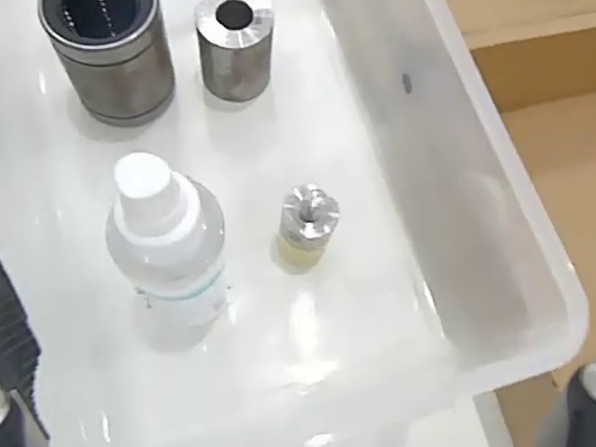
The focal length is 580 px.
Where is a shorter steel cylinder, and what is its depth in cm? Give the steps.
Position in the image: (233, 44)
Edges: (197, 39), (271, 45)
Size in the image = √((271 − 197)² + (45 − 39)²) = 74 px
Real size ≈ 3.5 cm
Depth = focal length × real size / size in the image = 580 × 3.5 / 74 = 27.4 cm
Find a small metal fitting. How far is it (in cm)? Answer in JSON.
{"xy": [306, 225], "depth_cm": 25.2}
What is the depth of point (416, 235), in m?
0.297
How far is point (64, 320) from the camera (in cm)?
27.2
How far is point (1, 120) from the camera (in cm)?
29.9
